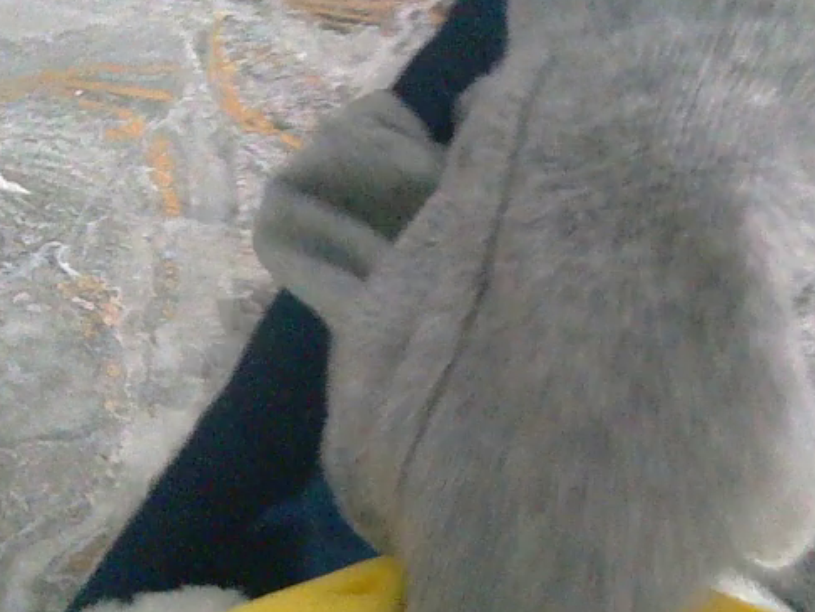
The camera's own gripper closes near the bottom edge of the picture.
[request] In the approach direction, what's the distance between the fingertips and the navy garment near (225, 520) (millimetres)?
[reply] About 58 millimetres.
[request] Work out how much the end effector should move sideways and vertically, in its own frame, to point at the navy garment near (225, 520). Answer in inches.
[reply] You'd move 2.7 inches left and 1.5 inches down.
